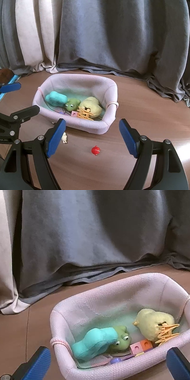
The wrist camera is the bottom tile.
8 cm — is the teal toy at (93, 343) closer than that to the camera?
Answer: no
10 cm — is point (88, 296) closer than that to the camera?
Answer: no
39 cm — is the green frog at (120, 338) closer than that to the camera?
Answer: yes
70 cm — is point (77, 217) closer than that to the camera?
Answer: yes
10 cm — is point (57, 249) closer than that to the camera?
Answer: no
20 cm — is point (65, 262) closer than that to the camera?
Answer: no
